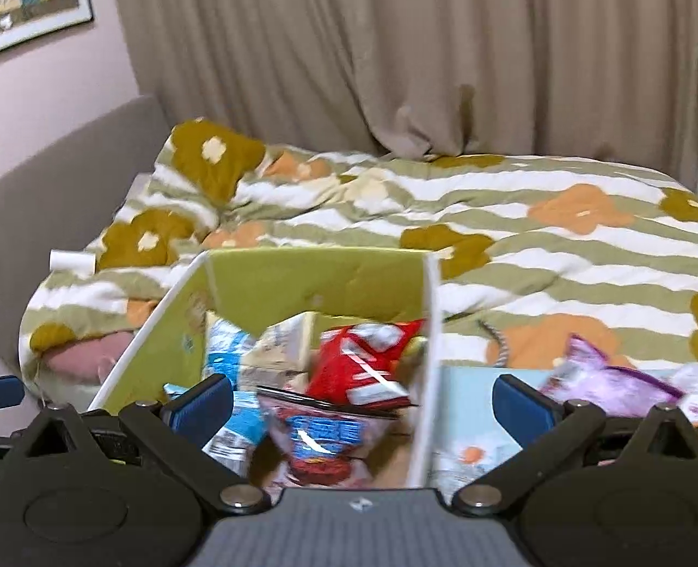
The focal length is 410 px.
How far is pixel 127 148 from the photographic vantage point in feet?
4.155

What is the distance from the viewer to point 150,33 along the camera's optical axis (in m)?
1.248

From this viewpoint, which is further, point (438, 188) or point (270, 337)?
point (438, 188)

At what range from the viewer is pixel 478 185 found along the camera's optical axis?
1042 millimetres

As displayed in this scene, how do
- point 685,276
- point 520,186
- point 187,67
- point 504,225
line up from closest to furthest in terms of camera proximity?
1. point 685,276
2. point 504,225
3. point 520,186
4. point 187,67

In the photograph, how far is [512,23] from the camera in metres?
0.998

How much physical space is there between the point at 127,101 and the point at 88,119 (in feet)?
0.775

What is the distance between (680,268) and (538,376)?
2.062 ft

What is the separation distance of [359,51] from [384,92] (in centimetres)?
16.2

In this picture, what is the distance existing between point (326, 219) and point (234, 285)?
63.3 centimetres

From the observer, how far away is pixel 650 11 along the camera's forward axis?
2.600 ft

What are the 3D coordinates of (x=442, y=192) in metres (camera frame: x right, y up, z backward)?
(0.256, 0.251, -1.072)

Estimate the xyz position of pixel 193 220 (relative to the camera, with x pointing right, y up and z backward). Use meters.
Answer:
(-0.440, 0.178, -1.080)

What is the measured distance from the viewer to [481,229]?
89.8 centimetres

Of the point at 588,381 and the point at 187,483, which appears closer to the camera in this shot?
the point at 187,483

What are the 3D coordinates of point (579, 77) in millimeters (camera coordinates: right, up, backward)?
(753, 683, -1052)

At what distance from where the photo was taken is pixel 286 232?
103.7 cm

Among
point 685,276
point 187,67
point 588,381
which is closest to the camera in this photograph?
point 588,381

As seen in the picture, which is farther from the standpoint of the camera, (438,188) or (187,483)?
(438,188)

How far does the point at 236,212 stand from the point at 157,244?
0.852 ft

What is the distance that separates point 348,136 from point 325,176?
299 millimetres

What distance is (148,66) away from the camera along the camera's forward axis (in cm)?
134.3

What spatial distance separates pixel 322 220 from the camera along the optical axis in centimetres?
104.1
